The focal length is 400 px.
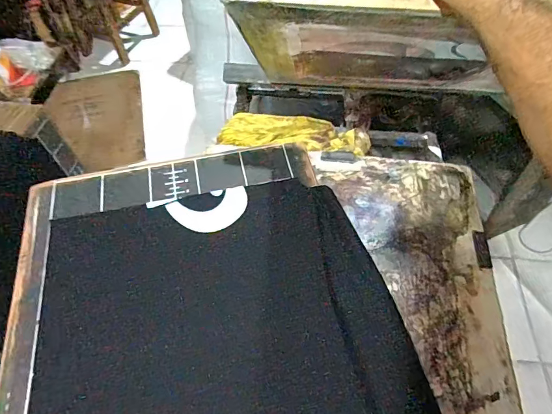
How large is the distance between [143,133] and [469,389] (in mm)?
1918

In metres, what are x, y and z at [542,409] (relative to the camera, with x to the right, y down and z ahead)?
(0.841, 0.638, 1.258)

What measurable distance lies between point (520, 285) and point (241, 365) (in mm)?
1331

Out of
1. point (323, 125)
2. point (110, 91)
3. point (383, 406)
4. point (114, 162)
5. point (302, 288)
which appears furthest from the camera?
point (110, 91)

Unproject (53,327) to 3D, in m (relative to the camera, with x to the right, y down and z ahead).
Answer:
(-0.380, 0.206, 0.682)

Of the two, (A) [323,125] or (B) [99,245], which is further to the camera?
(A) [323,125]

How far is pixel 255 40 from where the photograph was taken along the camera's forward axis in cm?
51.6

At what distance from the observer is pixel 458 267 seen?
0.745m

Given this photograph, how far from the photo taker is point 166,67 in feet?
7.774

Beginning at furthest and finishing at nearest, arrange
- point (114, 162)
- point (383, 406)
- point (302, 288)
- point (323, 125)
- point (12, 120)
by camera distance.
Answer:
point (114, 162), point (12, 120), point (323, 125), point (302, 288), point (383, 406)

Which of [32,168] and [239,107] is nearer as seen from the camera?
[239,107]

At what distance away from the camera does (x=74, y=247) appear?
77.1cm

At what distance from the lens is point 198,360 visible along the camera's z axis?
666 millimetres

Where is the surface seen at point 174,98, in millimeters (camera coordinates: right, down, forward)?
(-570, -610, 2244)

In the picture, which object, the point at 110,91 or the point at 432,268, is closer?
the point at 432,268

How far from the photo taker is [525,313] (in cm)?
152.4

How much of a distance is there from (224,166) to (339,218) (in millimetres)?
277

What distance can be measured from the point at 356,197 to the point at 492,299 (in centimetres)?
30.9

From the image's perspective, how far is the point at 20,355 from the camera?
650mm

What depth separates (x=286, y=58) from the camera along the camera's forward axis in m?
0.621

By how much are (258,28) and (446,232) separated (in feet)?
1.793

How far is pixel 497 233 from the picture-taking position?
5.245ft

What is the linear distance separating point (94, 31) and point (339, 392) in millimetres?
2572
